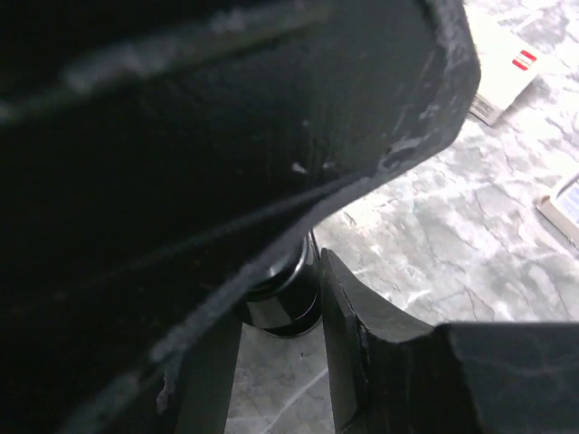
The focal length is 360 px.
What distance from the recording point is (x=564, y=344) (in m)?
0.03

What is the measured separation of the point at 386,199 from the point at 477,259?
0.149 ft

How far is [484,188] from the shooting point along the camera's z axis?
0.16 metres

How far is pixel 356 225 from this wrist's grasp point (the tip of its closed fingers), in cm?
3.7

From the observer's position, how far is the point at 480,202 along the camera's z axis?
15.6 centimetres

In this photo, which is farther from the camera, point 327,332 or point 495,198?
point 495,198

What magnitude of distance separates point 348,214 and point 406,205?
0.086 ft

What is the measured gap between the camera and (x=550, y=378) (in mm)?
31

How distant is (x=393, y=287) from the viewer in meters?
0.15

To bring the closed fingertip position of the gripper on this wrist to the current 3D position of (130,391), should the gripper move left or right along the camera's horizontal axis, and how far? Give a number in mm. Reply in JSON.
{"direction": "left", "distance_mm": 20}

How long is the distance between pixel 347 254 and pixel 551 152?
0.332ft

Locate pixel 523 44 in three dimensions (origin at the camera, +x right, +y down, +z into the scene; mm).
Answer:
(98, -74, 152)

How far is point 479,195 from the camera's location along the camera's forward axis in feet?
0.51

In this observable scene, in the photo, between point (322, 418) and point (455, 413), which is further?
point (322, 418)

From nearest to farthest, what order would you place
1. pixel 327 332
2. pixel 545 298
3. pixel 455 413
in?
1. pixel 455 413
2. pixel 327 332
3. pixel 545 298

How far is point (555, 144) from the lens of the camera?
0.16 meters

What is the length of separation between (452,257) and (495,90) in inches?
2.87

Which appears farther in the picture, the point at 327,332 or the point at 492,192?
the point at 492,192

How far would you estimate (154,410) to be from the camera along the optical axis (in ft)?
0.20

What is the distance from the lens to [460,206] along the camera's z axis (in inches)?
6.15

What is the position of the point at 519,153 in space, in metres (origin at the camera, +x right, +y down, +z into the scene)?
(0.100, -0.028, 0.158)

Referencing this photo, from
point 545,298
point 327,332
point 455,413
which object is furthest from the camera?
point 545,298

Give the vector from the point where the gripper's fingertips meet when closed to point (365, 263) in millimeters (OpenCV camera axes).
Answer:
(36, 3, 7)

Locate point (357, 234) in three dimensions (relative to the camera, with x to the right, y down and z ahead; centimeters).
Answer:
(2.7, 0.9, 15.9)

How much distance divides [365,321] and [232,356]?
0.06m

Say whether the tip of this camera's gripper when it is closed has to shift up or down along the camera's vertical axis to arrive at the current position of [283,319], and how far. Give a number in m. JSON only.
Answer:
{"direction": "down", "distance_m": 0.019}

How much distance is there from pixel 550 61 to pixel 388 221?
0.11m
